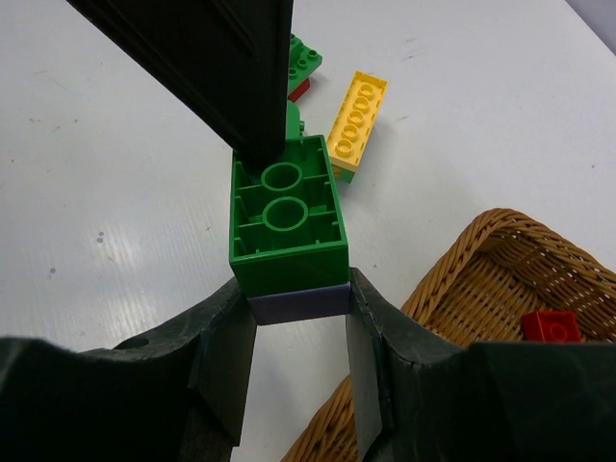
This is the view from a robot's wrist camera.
[request] Tell me if the yellow brick @ (353, 122) is up or down from the green lego @ (287, 236) in this photo.
[reply] Up
[request] Starting at the pale purple lego @ (330, 300) in the picture, would you move down or up to reach the yellow brick @ (353, 122)?
[reply] Up
[request] Based on the image, is the yellow brick @ (353, 122) less than 1cm across? (yes/no)
[reply] No
[request] Hey, can you tell me whether the yellow brick @ (353, 122) is closer to the camera or farther from it than the green lego @ (287, 236)?
[reply] Farther
[request] To reach where the yellow brick @ (353, 122) sits, must the pale purple lego @ (330, 300) move closer to the camera or farther from the camera?
[reply] Farther
